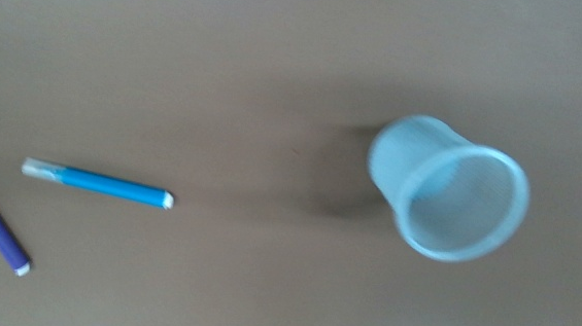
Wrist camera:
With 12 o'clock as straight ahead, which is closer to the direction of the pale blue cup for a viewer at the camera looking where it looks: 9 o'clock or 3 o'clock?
3 o'clock
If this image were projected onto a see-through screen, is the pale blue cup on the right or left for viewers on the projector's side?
right
